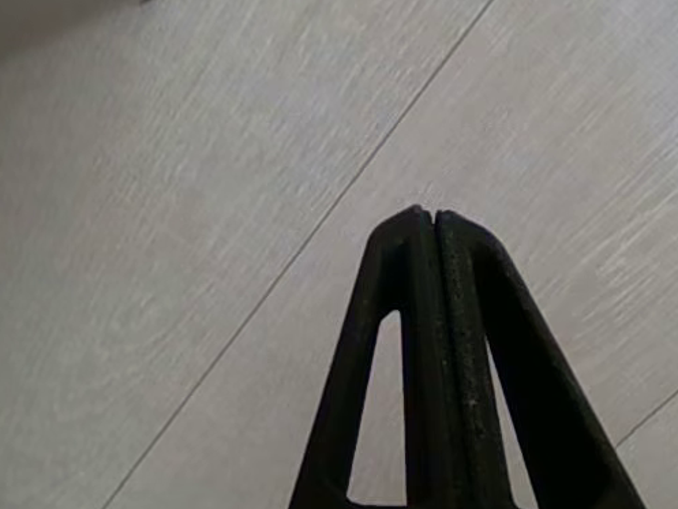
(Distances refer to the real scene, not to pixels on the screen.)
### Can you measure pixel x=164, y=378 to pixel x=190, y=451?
about 53 millimeters

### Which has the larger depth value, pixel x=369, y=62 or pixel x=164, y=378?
pixel x=164, y=378

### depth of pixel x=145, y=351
about 527 millimeters

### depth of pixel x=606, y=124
about 422 millimeters

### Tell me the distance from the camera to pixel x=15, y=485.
about 593 millimeters

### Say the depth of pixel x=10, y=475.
about 590 millimeters

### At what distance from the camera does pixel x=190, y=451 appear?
about 553 millimeters

